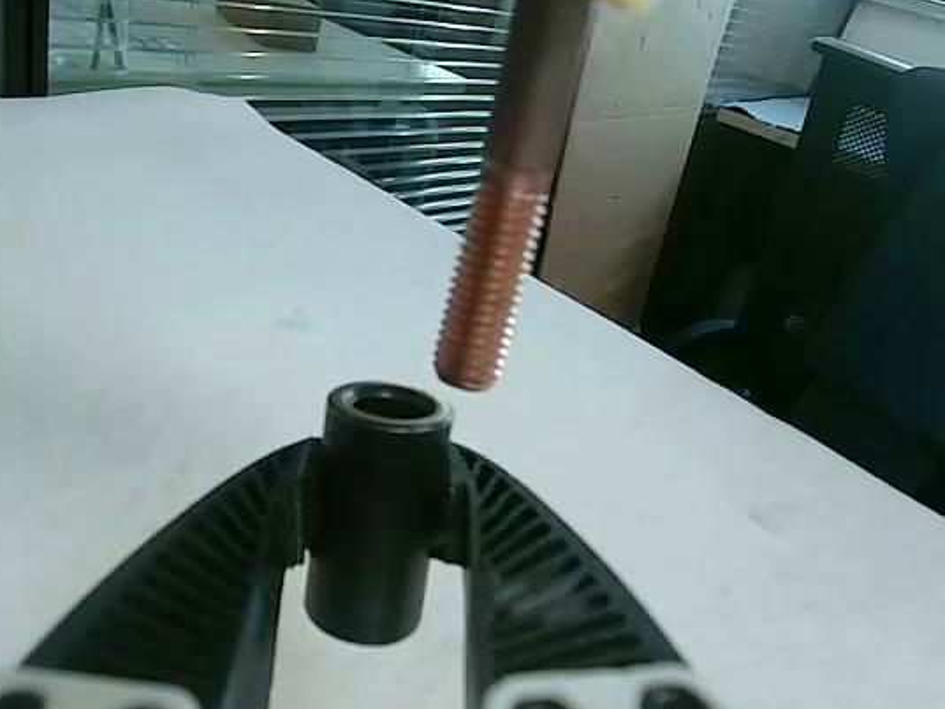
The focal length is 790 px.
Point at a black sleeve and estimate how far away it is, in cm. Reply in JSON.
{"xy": [379, 528], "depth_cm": 12.3}
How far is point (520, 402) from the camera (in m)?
0.410
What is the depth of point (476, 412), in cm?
39.3
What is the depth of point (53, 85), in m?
0.786
